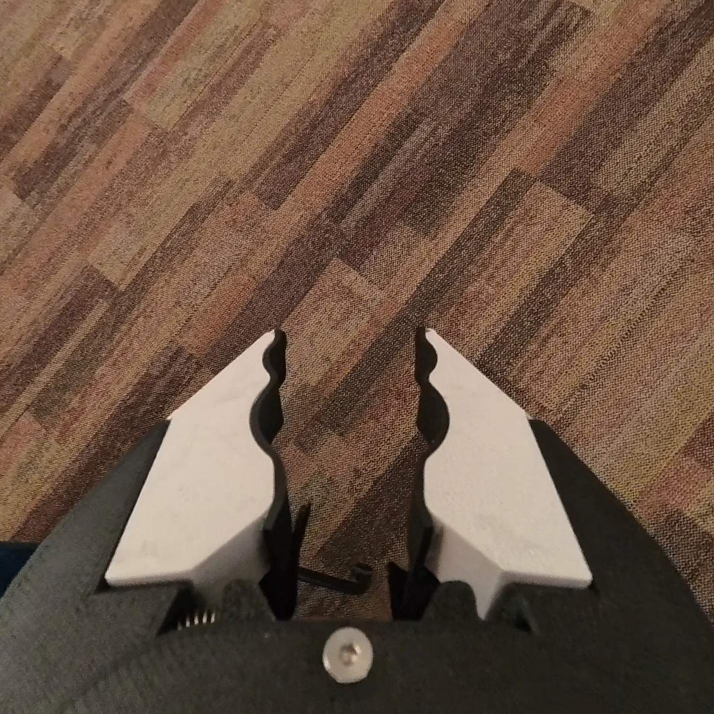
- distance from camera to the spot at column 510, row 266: 112.6 cm
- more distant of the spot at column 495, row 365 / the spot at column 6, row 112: The spot at column 6, row 112
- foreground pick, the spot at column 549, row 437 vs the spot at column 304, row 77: The spot at column 549, row 437
